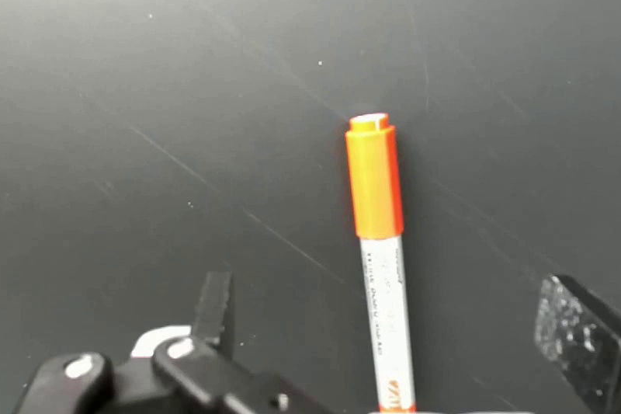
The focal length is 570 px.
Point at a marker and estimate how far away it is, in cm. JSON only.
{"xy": [371, 147], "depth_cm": 22.2}
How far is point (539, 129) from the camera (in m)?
0.233
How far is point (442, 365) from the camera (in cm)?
26.5
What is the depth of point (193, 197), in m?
0.249
